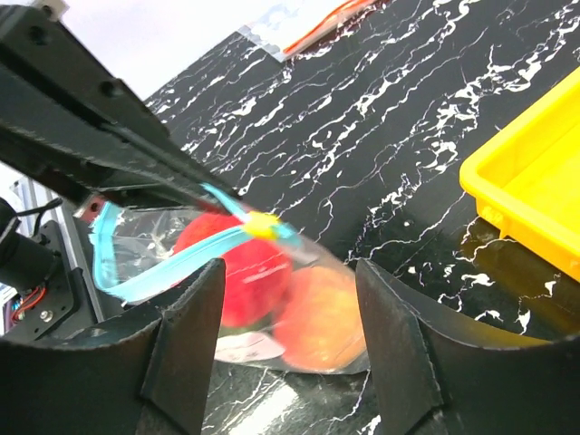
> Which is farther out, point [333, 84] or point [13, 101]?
Point [333, 84]
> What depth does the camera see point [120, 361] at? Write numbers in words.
Six centimetres
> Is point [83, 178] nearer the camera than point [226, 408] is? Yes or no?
Yes
